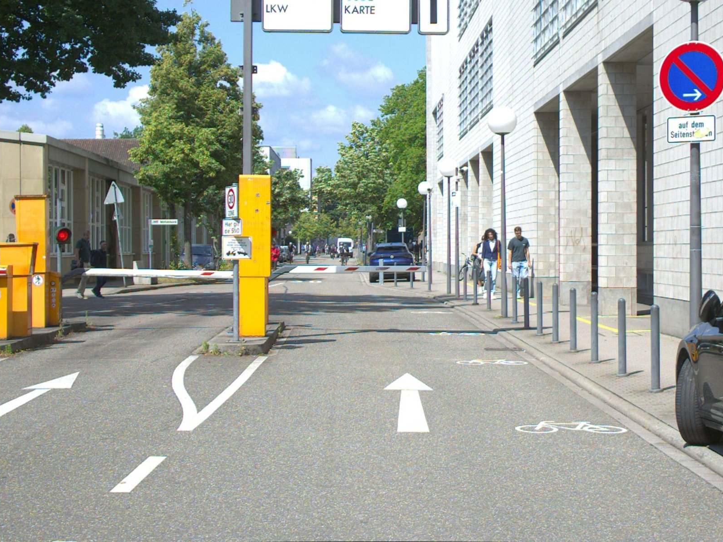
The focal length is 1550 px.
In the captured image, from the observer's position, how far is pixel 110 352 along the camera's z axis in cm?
2020

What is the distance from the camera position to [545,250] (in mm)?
40254

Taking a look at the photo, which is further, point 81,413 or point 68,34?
point 68,34

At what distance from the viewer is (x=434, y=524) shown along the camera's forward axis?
828cm

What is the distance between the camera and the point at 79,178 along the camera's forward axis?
185ft

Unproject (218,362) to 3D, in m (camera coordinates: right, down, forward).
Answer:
(-1.71, 1.09, 18.63)

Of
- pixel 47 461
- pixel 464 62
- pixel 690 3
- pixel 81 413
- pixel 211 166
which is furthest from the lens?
pixel 464 62

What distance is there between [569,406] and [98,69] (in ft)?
79.4

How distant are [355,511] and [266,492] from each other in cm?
84

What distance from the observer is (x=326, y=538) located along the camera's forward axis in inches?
310

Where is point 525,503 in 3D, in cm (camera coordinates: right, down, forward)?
(95, 134, 896)

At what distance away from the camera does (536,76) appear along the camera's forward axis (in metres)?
42.1

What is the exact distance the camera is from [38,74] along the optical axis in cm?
3808

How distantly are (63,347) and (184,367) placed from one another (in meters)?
4.28

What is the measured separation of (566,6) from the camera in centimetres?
3630

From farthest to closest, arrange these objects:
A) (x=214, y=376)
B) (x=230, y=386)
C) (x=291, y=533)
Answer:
(x=214, y=376) > (x=230, y=386) > (x=291, y=533)

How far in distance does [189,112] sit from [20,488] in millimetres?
54564

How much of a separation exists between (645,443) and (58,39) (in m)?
27.7

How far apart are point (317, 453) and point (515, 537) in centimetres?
322

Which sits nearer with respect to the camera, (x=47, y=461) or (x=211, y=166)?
(x=47, y=461)

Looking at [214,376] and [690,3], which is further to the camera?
[690,3]

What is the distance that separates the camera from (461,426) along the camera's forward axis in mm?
12646

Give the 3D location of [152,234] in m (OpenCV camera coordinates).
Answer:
(-9.84, -1.72, 73.12)
